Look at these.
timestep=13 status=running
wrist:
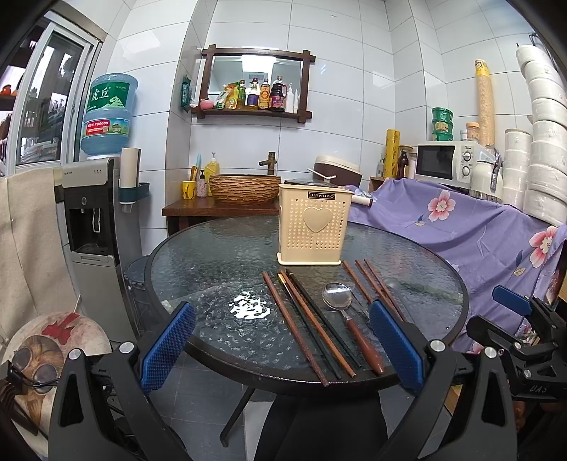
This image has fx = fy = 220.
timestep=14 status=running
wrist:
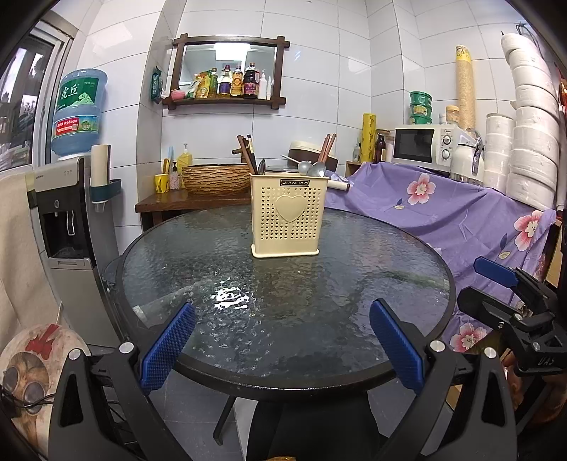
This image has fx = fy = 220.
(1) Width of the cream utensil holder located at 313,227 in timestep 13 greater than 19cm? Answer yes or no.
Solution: No
